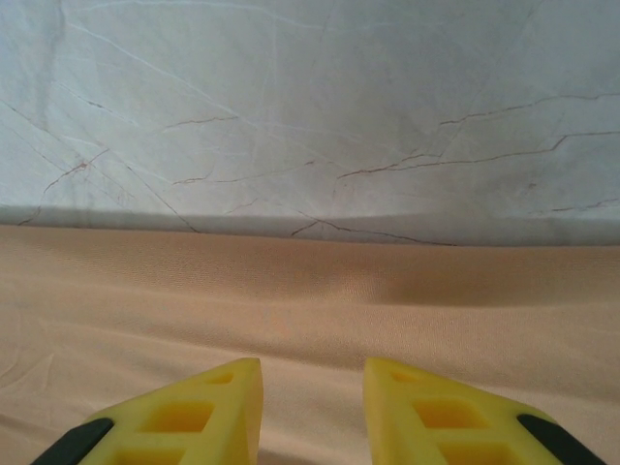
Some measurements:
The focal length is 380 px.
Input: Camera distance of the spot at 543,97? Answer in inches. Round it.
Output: Roughly 3 in.
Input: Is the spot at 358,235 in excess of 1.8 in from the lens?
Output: yes
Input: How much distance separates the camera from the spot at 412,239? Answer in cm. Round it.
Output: 10 cm, roughly.
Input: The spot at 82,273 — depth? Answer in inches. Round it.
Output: The depth is 6 in.
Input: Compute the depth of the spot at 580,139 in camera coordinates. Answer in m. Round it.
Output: Somewhere near 0.08 m.
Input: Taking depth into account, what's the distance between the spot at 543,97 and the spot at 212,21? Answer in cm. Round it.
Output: That's roughly 8 cm.
